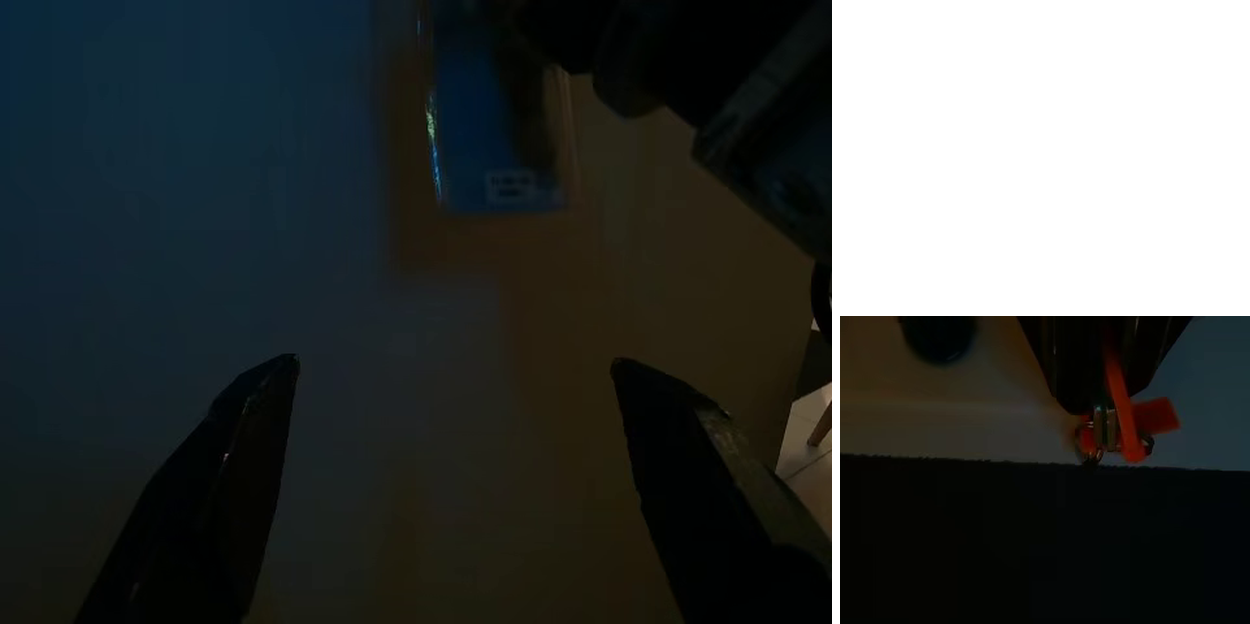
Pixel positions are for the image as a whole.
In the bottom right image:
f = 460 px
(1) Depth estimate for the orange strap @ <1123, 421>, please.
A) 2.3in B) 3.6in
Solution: B
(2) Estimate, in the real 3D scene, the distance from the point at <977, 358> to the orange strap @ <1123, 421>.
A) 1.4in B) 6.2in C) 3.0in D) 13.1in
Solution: C
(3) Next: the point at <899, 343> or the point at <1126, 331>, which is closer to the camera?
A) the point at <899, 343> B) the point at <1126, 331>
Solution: B
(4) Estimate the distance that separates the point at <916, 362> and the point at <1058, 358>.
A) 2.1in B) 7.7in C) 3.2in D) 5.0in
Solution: C
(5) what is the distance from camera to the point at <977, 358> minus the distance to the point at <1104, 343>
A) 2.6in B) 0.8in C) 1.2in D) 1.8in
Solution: A
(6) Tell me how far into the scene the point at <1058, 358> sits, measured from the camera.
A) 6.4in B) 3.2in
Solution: B
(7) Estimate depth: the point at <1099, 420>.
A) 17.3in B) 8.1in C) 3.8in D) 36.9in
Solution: C
